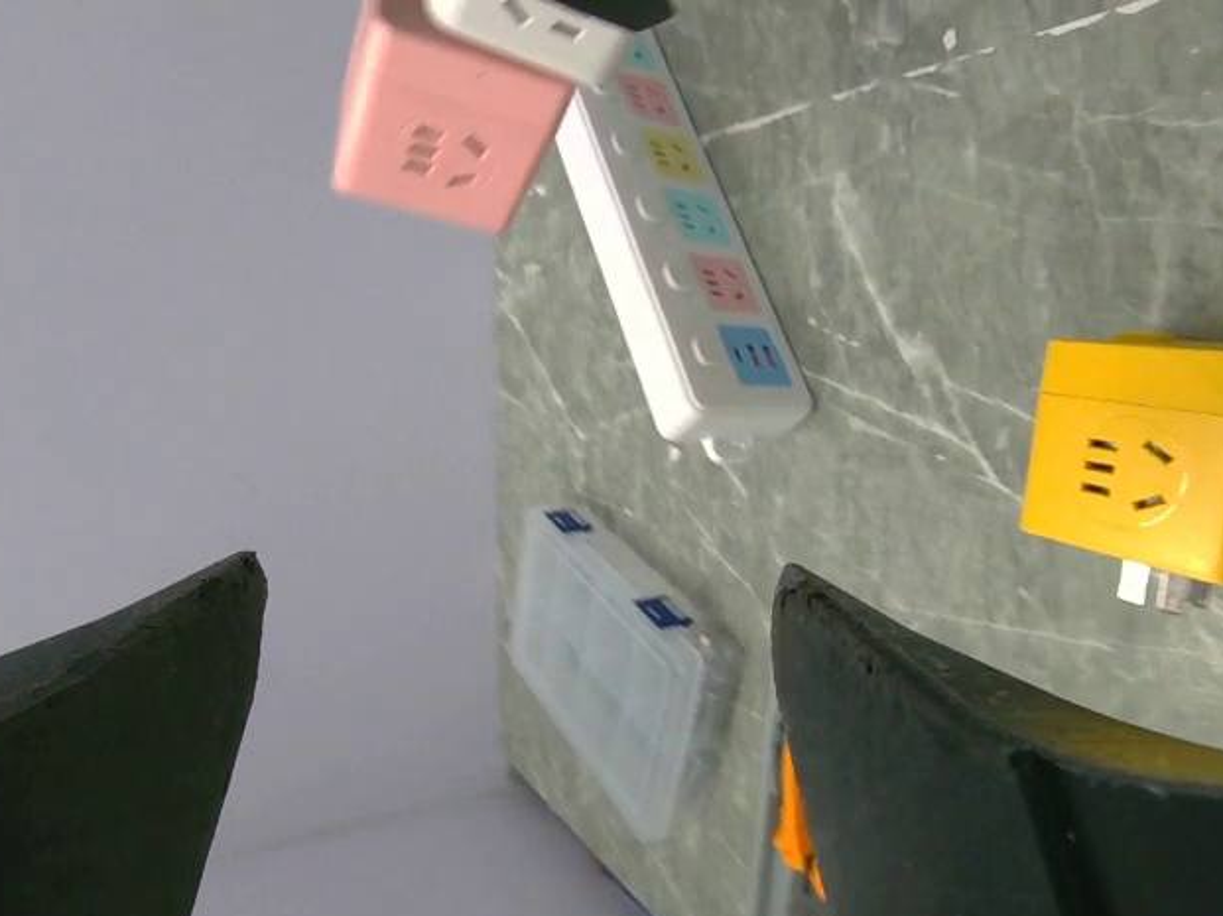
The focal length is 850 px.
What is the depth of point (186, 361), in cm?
63.5
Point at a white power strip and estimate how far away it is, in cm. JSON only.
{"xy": [725, 392], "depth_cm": 38.3}
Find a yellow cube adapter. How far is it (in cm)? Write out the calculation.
Position in the image: (1202, 438)
Edges: (1189, 578), (1208, 343)
Span in the image = √((1208 - 1189)² + (578 - 343)²) = 236 px
Actual span ≈ 6.0 cm
Depth = focal length × actual span / span in the image = 850 × 6.0 / 236 = 21.6 cm
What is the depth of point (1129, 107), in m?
0.274
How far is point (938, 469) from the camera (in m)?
0.352
